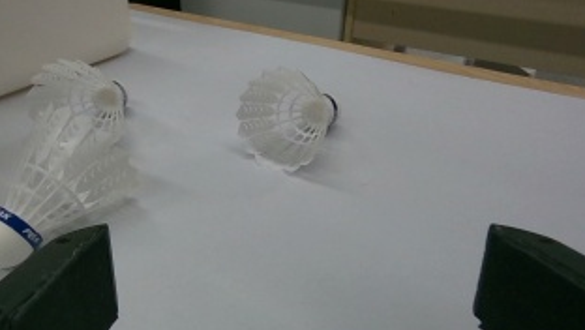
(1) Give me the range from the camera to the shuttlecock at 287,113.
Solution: Estimated at 258 mm.
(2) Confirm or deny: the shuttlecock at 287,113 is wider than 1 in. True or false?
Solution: True.
